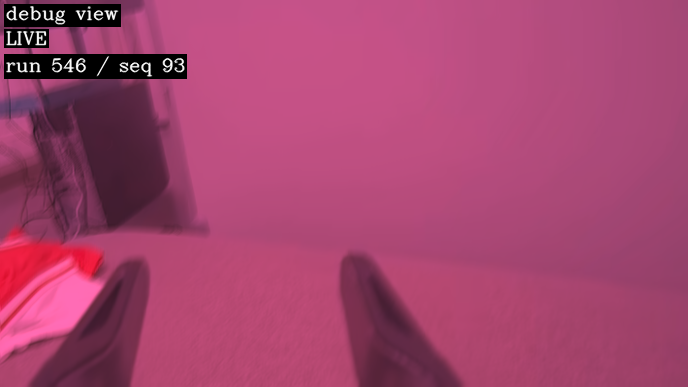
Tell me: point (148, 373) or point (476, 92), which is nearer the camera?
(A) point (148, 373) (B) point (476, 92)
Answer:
A
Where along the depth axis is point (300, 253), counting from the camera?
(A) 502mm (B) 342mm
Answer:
A
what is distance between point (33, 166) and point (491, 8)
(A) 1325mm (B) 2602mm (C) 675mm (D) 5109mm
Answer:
B
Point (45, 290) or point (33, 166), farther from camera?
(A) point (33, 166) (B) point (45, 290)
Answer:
A
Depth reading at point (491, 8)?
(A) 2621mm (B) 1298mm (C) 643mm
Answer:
C
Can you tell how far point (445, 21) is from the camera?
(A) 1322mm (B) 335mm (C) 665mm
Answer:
C
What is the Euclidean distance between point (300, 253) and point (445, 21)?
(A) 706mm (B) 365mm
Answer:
B
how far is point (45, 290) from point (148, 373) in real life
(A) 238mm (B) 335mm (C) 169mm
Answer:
C
